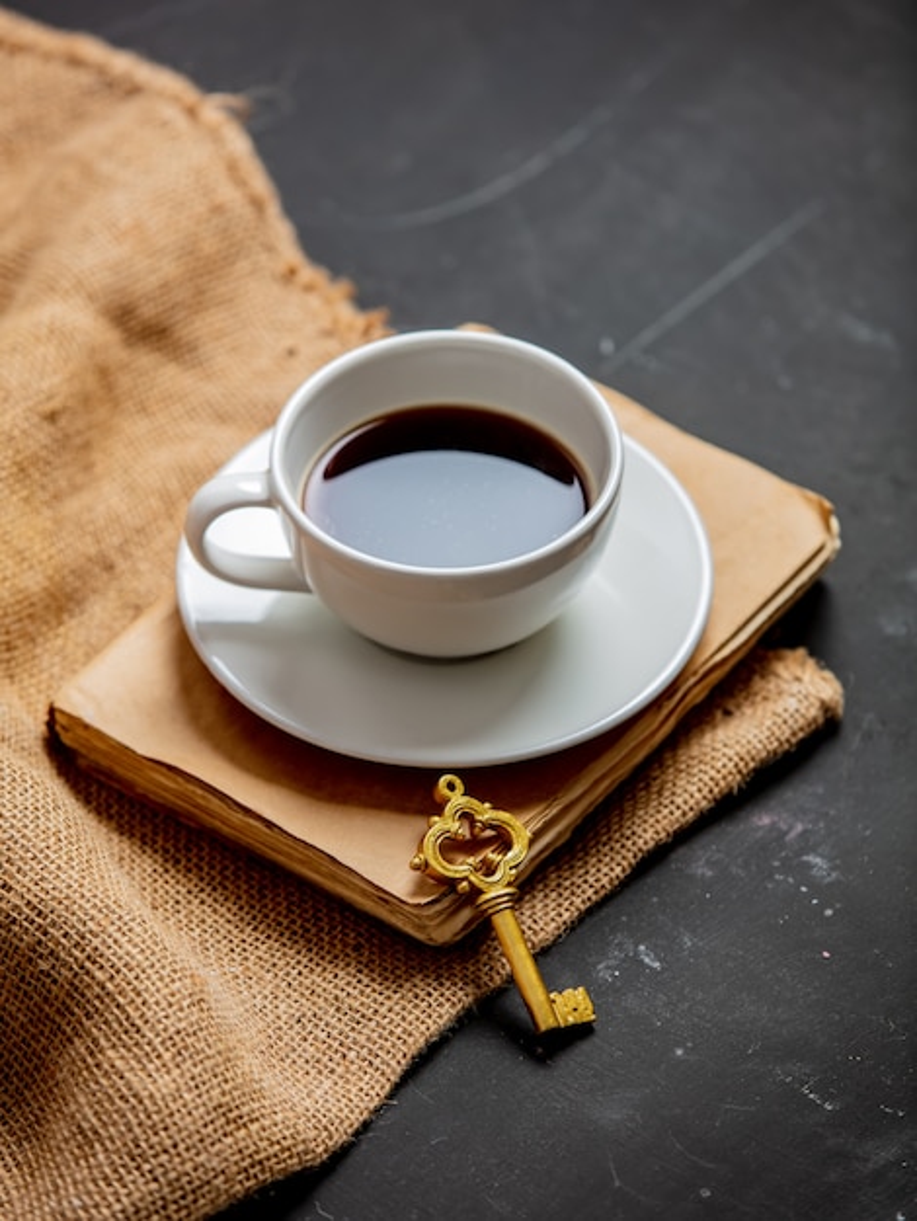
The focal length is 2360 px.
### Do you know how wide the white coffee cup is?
88 mm.

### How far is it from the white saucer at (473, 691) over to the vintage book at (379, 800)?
40 mm.

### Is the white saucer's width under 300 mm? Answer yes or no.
Yes.

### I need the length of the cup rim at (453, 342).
96 mm.

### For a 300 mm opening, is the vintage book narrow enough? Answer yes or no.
Yes.

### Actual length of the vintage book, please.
201 mm.

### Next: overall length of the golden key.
73 mm.

